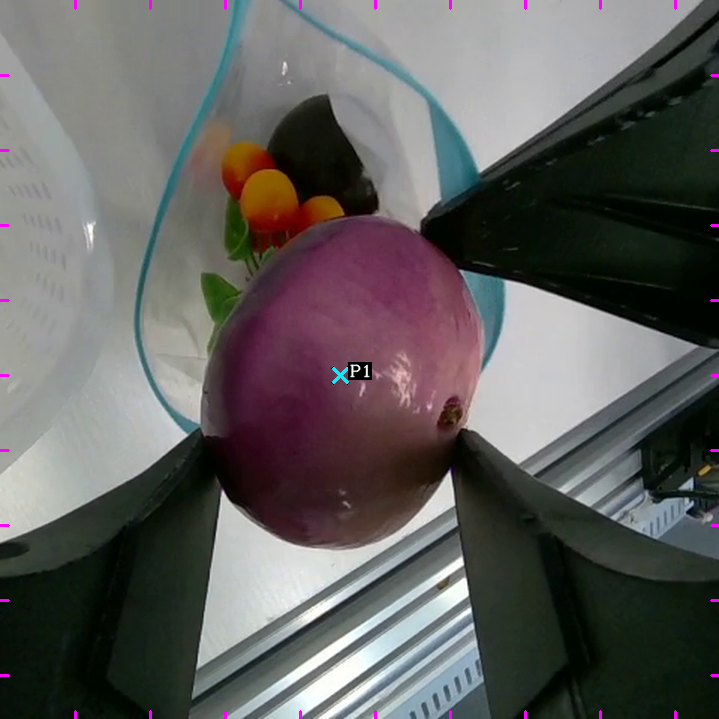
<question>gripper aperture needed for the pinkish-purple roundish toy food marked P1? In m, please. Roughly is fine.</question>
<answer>approximately 0.06 meters</answer>
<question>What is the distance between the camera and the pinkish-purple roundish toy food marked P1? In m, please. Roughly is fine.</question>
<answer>approximately 0.11 meters</answer>
